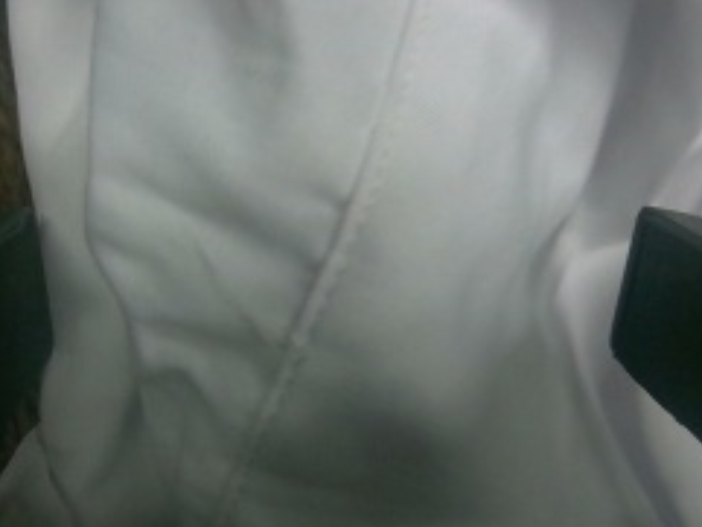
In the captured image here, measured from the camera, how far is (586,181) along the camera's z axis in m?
0.122

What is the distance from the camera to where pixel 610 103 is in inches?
4.76

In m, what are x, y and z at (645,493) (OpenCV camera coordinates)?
(0.054, 0.042, 0.122)

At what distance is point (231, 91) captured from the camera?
0.327 ft

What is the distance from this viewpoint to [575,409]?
0.118 metres

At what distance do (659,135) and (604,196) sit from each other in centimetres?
1.4

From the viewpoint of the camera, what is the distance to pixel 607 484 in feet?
0.396

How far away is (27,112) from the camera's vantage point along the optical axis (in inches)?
4.07

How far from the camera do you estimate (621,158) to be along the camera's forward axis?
122mm

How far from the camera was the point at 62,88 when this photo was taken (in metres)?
0.104

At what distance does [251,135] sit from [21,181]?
51mm

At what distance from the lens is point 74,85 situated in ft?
0.341

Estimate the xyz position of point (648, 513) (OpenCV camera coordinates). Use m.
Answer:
(0.054, 0.046, 0.122)

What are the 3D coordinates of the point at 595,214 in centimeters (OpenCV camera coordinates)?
(4.5, -0.9, 12.2)
